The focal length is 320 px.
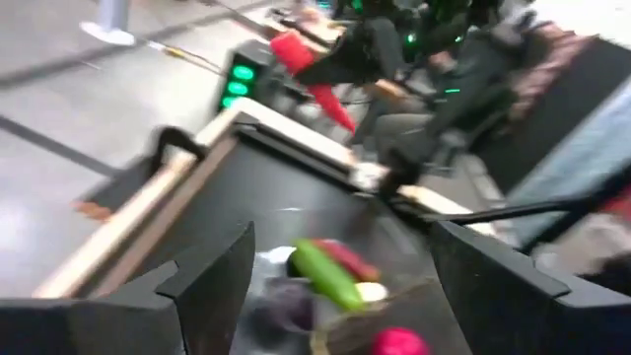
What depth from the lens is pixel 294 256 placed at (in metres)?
0.456

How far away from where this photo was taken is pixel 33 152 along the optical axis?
139.5cm

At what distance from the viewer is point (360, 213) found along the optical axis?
2.148 feet

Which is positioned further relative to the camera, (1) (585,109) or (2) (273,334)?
(1) (585,109)

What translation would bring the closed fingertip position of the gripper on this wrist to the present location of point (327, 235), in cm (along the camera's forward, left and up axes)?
(45.3, -0.8, -7.7)

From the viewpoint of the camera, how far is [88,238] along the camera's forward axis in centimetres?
122.2

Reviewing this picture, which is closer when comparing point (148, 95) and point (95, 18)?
point (148, 95)

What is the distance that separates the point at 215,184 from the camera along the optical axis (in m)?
0.533

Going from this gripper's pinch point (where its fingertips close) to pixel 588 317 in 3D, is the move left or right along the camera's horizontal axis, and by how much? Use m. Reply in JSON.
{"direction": "right", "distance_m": 0.034}

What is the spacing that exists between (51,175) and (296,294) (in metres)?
1.496

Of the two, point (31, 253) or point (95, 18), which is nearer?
point (31, 253)

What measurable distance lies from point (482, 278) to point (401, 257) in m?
0.555

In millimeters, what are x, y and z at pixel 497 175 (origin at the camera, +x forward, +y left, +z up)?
(3428, -1943, 58)

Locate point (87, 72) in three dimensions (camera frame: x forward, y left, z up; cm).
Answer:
(197.8, 144.2, 67.6)

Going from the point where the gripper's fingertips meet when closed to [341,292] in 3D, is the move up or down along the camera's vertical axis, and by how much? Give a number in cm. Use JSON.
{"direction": "down", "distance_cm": 11.4}

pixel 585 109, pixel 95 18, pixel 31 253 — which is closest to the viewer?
pixel 31 253

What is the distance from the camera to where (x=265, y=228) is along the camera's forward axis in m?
0.510

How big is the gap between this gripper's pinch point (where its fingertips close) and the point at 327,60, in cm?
29.7

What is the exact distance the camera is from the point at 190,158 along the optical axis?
528 millimetres

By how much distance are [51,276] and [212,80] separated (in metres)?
1.895

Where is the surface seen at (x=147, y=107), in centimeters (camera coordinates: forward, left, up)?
(197.6, 106.0, 45.1)

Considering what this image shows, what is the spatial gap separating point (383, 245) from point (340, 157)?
0.253 meters

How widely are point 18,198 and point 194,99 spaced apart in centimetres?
128.0

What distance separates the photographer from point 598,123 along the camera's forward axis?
2.642 metres

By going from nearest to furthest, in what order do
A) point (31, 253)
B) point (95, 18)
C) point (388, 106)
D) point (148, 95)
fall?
point (31, 253) < point (388, 106) < point (148, 95) < point (95, 18)

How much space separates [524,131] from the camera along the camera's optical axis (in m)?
3.391

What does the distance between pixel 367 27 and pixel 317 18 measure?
6.019ft
